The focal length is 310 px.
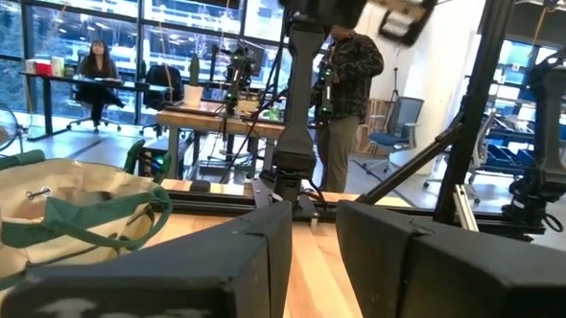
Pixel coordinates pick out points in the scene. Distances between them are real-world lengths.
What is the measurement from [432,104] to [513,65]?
1515 mm

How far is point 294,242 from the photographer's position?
53.9 centimetres

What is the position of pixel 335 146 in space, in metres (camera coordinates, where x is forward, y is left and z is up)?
(2.445, -0.412, 0.102)

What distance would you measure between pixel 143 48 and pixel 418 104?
370.3cm

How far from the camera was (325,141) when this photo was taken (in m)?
2.502

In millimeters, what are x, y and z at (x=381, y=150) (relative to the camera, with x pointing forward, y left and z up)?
(4598, -1462, 121)

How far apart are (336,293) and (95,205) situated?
1.028ft

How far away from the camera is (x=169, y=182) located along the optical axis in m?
0.715

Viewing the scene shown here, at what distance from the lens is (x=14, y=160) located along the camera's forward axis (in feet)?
1.070

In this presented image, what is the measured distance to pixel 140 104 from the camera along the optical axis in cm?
376.4

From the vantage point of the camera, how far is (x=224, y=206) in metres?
0.613

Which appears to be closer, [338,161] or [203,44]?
[338,161]

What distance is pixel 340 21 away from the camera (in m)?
0.275

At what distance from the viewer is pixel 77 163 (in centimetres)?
37.5

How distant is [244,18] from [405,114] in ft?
8.184

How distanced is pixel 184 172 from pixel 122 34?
2490 millimetres

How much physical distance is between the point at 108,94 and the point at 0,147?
116.3cm

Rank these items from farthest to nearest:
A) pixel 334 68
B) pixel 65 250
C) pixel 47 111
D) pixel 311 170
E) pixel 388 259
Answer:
1. pixel 47 111
2. pixel 334 68
3. pixel 311 170
4. pixel 65 250
5. pixel 388 259

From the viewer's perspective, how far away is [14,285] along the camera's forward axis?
8.99 inches

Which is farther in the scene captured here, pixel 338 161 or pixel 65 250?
pixel 338 161

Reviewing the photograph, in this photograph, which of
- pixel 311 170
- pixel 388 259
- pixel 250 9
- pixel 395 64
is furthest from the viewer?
pixel 395 64

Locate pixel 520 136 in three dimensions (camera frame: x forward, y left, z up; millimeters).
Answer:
(4506, -3512, 334)

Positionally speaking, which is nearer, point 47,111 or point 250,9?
point 47,111
